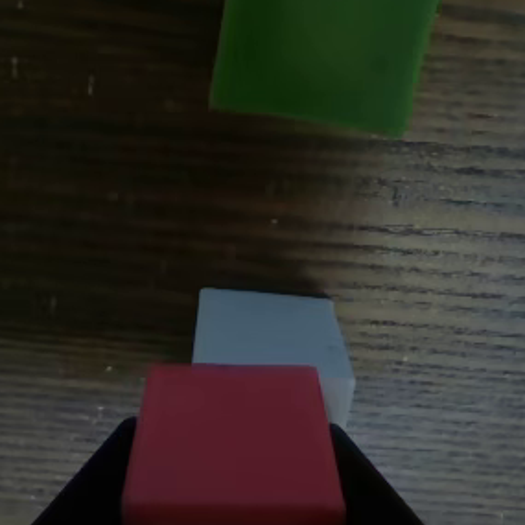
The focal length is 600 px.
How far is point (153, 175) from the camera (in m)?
0.107
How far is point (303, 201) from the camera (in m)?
0.108
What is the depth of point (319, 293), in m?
0.115
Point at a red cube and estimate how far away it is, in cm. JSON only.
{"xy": [233, 459], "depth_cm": 7.7}
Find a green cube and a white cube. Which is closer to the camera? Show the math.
Green cube: at (332, 13), depth ≈ 7.0 cm
White cube: at (273, 339), depth ≈ 10.3 cm
Compare the depths: 7.0 < 10.3
Closer to the camera: green cube
